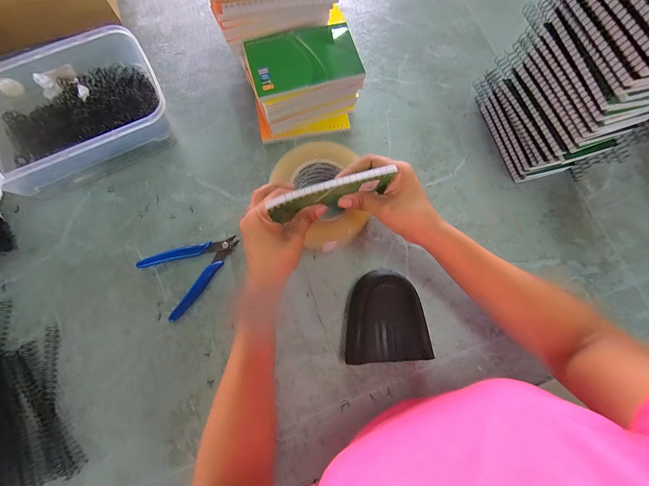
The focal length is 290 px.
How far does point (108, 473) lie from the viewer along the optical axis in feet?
1.03

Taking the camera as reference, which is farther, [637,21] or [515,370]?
[515,370]

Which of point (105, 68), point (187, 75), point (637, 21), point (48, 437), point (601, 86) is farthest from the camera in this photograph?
point (187, 75)

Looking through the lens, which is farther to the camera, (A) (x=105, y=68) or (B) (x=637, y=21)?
(A) (x=105, y=68)

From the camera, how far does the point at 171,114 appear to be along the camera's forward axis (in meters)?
0.43

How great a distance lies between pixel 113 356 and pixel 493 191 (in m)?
0.54

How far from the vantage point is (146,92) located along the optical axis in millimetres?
408

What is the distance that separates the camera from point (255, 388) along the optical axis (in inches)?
10.99

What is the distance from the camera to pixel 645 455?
0.16m

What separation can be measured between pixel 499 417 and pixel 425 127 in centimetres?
38.2

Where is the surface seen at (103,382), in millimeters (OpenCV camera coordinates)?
(-257, 163, 334)

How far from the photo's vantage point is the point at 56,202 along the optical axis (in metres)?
0.39

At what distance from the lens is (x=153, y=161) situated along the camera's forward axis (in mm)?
413

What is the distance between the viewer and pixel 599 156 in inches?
15.24

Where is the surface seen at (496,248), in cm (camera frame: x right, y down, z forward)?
(23.4, 0.8, 39.0)

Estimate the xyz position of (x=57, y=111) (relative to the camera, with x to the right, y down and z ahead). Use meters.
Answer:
(-0.356, -0.176, 0.383)

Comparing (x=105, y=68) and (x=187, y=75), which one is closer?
(x=105, y=68)

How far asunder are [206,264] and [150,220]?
10.1 cm

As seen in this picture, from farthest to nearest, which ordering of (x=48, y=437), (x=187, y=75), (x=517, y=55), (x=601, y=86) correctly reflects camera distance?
(x=187, y=75) > (x=517, y=55) > (x=48, y=437) > (x=601, y=86)

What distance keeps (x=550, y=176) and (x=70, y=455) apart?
69.9cm

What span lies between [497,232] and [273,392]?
35.2 centimetres

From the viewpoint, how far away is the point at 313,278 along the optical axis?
14.71 inches

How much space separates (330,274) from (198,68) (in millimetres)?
392
